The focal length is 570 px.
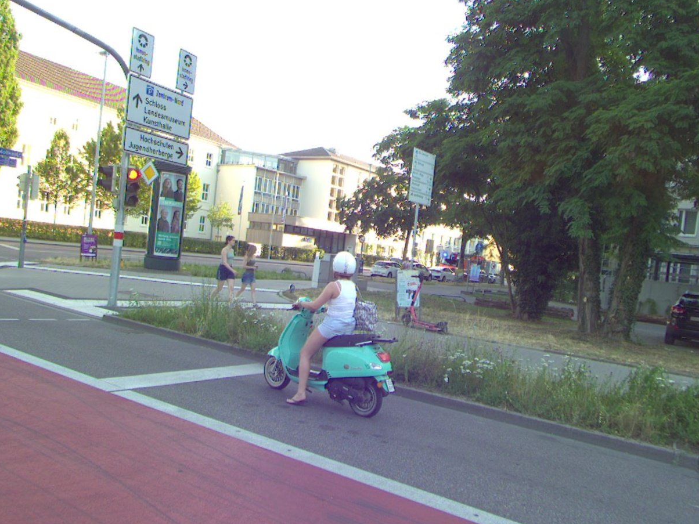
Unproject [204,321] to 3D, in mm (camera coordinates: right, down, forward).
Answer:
(-2555, 997, 9916)

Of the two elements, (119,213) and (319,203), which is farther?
(319,203)

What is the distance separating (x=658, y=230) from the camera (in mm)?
13956

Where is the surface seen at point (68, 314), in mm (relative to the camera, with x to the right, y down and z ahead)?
(-5576, 1000, 11137)

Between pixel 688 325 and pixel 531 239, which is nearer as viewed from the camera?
pixel 688 325

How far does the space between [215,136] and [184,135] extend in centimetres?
6679

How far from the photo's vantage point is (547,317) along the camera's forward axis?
930 inches

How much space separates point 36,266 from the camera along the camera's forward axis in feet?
69.1

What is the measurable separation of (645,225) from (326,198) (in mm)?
64355

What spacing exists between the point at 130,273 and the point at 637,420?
19770 mm

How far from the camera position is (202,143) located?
7299cm

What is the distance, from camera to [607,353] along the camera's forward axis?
1200 cm

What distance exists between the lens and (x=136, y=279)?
63.1 ft

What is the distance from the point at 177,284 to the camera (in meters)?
19.0

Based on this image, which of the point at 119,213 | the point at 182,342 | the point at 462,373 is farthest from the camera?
the point at 119,213

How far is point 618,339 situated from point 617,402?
30.8 ft

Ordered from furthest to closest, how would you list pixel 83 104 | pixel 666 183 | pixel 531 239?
pixel 83 104 → pixel 531 239 → pixel 666 183

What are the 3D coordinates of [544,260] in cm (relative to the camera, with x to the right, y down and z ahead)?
(698, -5, 2084)

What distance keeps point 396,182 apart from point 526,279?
56.1 feet

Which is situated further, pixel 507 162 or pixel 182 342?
pixel 507 162

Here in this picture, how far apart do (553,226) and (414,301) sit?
8.70 m

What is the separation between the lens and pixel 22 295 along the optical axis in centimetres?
1282

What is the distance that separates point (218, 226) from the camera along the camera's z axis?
2413 inches
